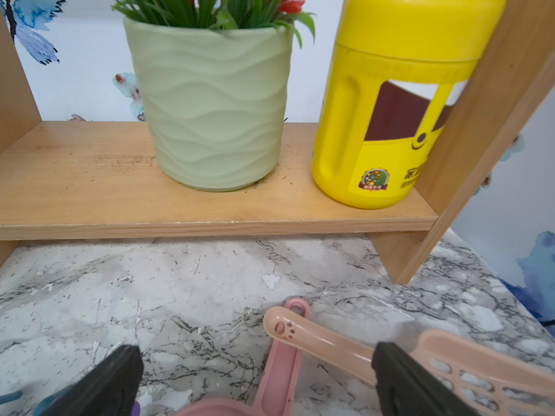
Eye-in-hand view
For the gripper to move toward the tan dustpan at [541, 408], is the correct image-space direction up or down?
down
Tell me if the tan dustpan at [541, 408] is on the left or right side of the fingertips as seen in the image.
right
